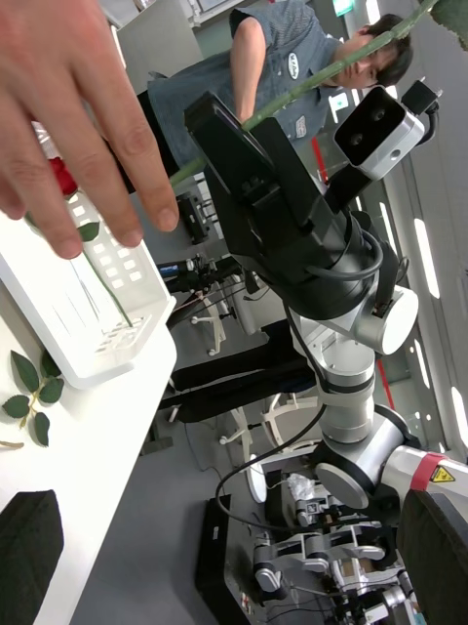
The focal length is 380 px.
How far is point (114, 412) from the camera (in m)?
0.66
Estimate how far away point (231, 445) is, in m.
3.33
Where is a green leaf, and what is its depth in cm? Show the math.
Pixel: (26, 369)
Opposite edges: (18, 354), (36, 390)
Size in pixels = sqrt((36 - 18)^2 + (390 - 354)^2) = 40 px
Real size: about 5.2 cm
Distance from the camera = focal length * real size / size in pixels = 380 * 5.2 / 40 = 49.4 cm
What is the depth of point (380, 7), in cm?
346.5
